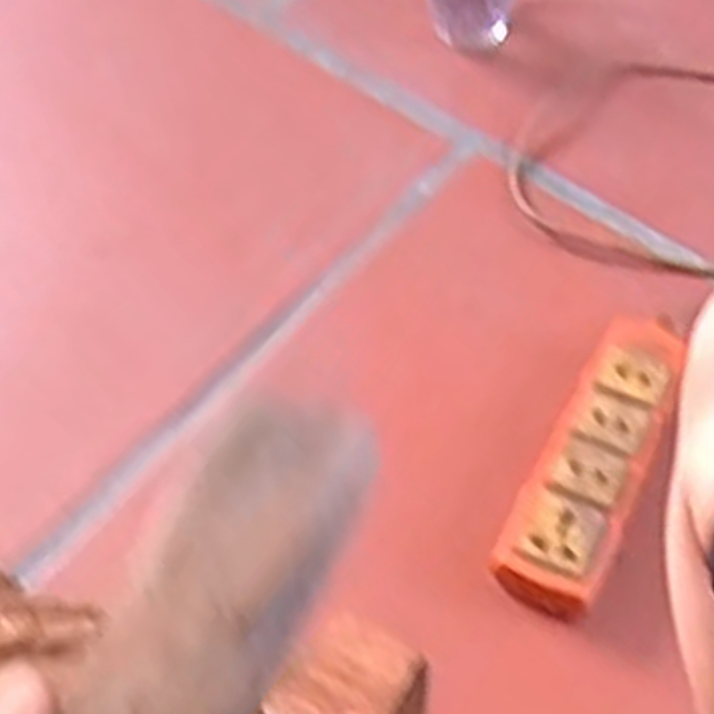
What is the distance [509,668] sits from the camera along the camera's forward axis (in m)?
0.752

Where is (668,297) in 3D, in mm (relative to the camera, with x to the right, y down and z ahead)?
(219, -41, 885)

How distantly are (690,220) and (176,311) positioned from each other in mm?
383

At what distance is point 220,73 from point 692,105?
379mm

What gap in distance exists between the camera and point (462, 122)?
100.1 centimetres

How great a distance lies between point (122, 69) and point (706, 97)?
1.555ft

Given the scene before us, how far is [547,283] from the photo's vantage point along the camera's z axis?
910 mm

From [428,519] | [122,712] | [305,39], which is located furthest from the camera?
[305,39]

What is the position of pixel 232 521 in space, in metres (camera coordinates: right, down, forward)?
(-0.035, 0.046, 0.376)

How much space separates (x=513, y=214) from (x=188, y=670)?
64.4 centimetres

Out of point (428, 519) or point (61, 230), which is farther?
point (61, 230)

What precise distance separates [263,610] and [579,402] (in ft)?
1.577

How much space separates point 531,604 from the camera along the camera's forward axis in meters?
0.763

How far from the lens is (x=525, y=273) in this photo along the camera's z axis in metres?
0.915

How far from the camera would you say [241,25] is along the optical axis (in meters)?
1.068

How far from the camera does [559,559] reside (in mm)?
752

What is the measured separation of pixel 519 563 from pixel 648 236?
300 millimetres

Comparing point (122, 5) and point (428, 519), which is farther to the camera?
point (122, 5)

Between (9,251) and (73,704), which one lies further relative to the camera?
(9,251)

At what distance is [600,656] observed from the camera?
0.749m

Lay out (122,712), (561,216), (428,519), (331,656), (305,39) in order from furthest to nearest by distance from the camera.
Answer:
1. (305,39)
2. (561,216)
3. (428,519)
4. (331,656)
5. (122,712)

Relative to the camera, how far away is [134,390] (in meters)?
0.885

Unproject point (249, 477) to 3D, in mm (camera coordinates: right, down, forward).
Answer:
(-31, 35, 388)
